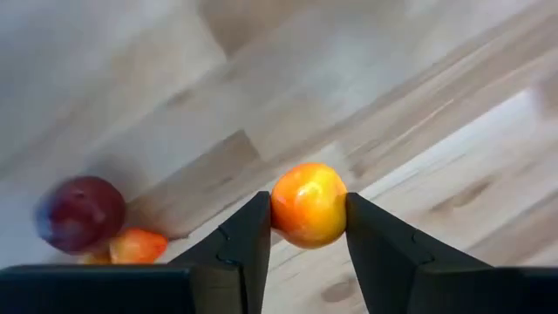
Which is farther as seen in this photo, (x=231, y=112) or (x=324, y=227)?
(x=231, y=112)

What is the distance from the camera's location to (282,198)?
97 millimetres

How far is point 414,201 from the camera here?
22.0 cm

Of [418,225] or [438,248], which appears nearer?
[438,248]

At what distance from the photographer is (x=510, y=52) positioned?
20.2cm

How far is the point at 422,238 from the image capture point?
0.225ft

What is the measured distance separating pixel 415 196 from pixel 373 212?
0.155 metres

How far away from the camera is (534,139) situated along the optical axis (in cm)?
21.6

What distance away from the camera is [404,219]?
0.731 feet

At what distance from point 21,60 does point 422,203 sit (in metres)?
0.301

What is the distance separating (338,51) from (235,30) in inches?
2.81

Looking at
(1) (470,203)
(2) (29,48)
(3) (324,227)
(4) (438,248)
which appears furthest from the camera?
(1) (470,203)

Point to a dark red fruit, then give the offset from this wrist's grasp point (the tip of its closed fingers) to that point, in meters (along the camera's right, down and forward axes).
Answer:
[80, 214], offset (-0.130, 0.014, 0.058)

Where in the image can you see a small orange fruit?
(307,207)

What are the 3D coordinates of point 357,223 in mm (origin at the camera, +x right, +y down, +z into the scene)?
(23, 20, 87)

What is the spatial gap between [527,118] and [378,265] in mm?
222

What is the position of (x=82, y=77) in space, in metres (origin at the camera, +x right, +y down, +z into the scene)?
(-0.134, -0.055, 0.188)

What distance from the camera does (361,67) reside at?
0.649ft

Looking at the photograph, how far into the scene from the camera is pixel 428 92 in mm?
204
